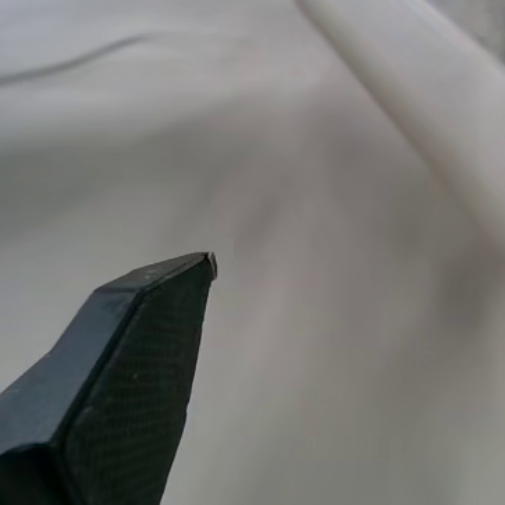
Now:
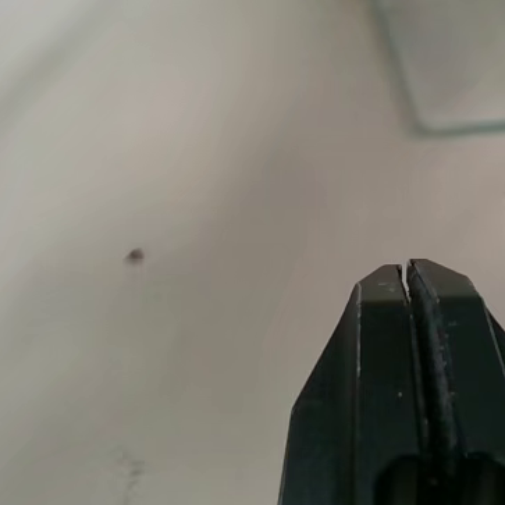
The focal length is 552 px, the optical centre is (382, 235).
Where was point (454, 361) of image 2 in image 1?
on the gripper
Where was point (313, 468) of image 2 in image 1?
on the gripper
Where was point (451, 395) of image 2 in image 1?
on the gripper
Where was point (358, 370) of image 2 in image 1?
on the gripper
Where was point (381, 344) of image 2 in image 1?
on the gripper
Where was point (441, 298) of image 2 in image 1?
on the gripper
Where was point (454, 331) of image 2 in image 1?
on the gripper
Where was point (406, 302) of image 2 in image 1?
on the gripper
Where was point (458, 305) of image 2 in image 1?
on the gripper
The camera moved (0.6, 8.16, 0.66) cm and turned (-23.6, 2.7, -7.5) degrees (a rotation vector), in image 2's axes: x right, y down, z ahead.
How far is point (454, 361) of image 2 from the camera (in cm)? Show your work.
In image 1: it moves with the camera, so can't triangulate
Depth ~ 6.5 cm
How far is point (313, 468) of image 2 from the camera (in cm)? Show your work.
In image 1: it moves with the camera, so can't triangulate
Depth ~ 5.9 cm
